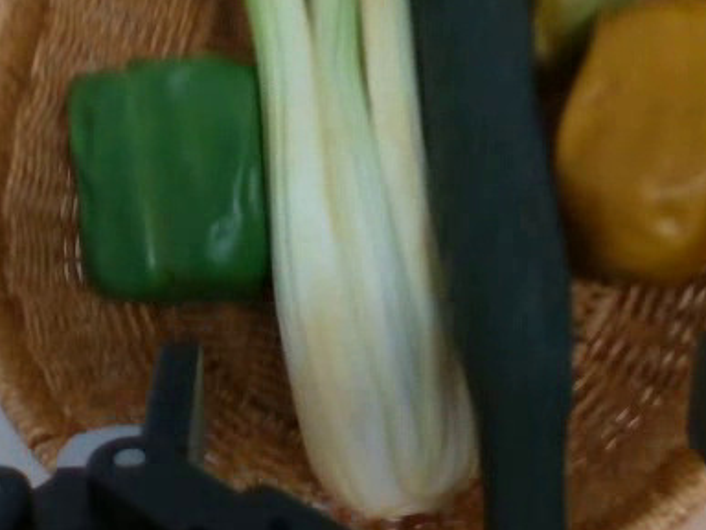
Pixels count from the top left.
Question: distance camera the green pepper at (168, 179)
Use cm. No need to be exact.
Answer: 34 centimeters

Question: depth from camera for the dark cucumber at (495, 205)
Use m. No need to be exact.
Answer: 0.33 meters

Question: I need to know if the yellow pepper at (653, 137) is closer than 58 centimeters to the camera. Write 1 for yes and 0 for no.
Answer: 1

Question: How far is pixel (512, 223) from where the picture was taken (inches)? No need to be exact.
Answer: 13 inches

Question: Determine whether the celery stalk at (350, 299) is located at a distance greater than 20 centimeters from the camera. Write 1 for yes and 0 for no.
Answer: 1

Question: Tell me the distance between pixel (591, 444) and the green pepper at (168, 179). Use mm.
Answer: 156 millimeters

